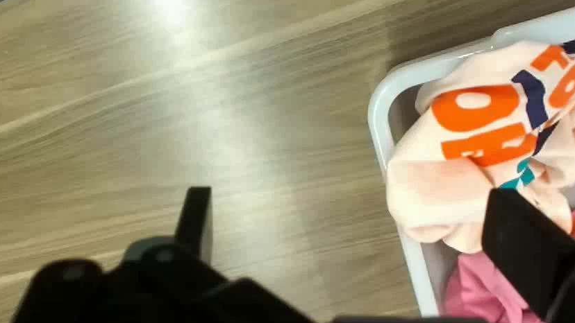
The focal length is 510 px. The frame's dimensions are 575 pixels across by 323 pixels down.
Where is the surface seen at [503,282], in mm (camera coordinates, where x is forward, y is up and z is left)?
(496, -112, -201)

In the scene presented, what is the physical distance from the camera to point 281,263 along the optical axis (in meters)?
0.559

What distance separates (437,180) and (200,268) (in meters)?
0.308

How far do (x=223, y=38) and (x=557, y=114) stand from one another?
10.93 inches

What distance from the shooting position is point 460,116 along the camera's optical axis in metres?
0.353

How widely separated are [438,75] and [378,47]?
4.13 inches

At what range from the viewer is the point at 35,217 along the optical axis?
21.84 inches

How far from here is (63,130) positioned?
0.506 meters

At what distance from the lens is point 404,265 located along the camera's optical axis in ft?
1.805

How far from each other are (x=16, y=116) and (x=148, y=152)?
0.461 feet

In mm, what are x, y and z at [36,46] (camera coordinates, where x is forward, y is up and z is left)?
(468, 110, 240)

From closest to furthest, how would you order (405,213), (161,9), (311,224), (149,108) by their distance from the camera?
(405,213) < (161,9) < (149,108) < (311,224)

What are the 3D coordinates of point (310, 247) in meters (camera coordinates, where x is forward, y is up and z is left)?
(0.548, -0.091, -0.023)

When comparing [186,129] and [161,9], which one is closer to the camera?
[161,9]

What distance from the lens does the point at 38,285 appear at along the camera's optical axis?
10.1cm

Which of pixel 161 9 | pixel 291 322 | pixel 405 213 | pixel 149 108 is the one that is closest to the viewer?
pixel 291 322

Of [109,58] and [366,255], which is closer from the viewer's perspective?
[109,58]

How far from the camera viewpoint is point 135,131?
19.75 inches

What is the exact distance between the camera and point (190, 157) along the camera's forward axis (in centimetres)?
51.0

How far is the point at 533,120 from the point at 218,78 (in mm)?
264

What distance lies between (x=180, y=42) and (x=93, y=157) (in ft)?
0.520

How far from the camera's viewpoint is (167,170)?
1.703 feet

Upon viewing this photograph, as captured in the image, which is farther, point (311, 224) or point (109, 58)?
point (311, 224)
